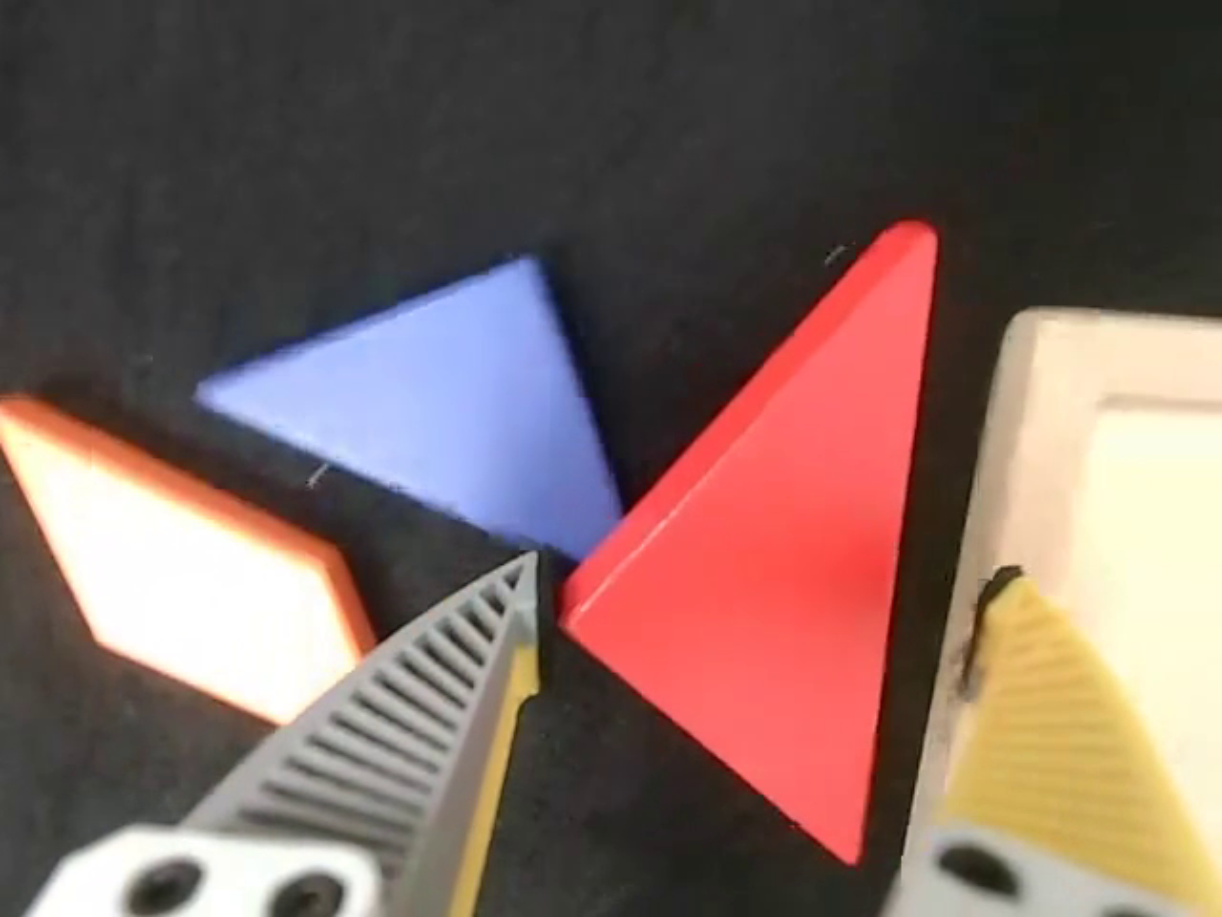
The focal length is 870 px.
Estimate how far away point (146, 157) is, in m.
0.114
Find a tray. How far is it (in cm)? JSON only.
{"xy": [997, 428], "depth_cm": 12.0}
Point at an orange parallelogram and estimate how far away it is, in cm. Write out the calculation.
Location: (172, 575)
Endpoints: (122, 654), (206, 485)
Apparent size = sqrt((206 - 122)^2 + (654 - 485)^2) = 189 px
Real size: about 2.7 cm
Depth = focal length * real size / apparent size = 870 * 2.7 / 189 = 12.4 cm
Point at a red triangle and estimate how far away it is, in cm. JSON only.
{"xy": [793, 480], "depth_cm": 11.6}
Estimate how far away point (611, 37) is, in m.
0.109
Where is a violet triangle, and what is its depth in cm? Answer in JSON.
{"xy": [440, 413], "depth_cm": 11.8}
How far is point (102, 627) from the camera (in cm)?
12.3
